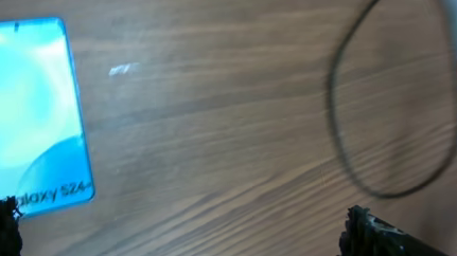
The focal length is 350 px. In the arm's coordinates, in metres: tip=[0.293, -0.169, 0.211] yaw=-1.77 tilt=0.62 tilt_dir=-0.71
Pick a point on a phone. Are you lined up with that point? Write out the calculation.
Phone: at (20, 52)
Spot straight below the gripper: (100, 161)
Error right in the image ≈ -0.068 m
Error up in the image ≈ 0.089 m
Image right, in the arm's axes = (cos(yaw), sin(yaw)) = (cos(-1.77), sin(-1.77)) = (-0.198, -0.980)
Image up, in the arm's axes = (-sin(yaw), cos(yaw)) = (0.980, -0.198)
Move = error right · image right + error up · image up = -0.068 · (-0.198, -0.980) + 0.089 · (0.980, -0.198) = (0.101, 0.049) m
New position = tip + move = (0.293, -0.169) + (0.101, 0.049) = (0.394, -0.120) m
Length of the move = √(0.101² + 0.049²) = 0.112 m
Lined up (within 0.02 m)? 0.112 ≥ 0.02, so no
